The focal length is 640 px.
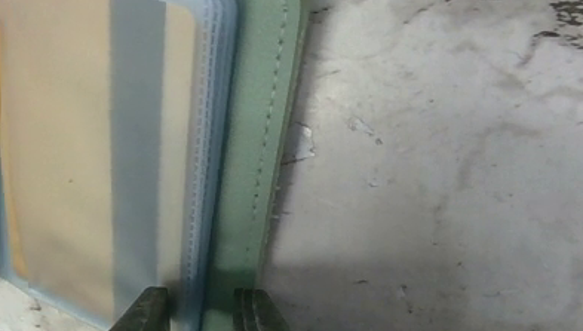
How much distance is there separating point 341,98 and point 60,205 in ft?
0.247

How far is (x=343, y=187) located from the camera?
0.129 metres

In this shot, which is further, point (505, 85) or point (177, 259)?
point (177, 259)

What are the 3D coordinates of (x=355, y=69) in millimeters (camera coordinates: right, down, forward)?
(11, -17, 120)

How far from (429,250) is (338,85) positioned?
0.036 metres

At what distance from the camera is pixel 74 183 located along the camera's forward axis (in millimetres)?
147

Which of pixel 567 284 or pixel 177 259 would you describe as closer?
pixel 567 284

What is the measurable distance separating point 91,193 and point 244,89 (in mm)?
48

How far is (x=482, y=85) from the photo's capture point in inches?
4.43

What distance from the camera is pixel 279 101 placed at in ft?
0.406

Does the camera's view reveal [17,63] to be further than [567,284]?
Yes

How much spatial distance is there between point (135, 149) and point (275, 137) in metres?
0.031

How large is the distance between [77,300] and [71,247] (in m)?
0.017

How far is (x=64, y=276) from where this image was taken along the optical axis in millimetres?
163

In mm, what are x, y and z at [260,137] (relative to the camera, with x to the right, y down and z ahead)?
(-6, -5, 128)

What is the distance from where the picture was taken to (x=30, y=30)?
0.135 m

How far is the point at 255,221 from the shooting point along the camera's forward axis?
136 mm

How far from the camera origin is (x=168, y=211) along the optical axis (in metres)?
0.139

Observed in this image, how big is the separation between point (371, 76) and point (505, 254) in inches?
1.62

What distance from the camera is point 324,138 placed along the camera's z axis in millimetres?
127

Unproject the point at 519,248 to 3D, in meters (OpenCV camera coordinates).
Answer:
(0.041, 0.015, 0.120)
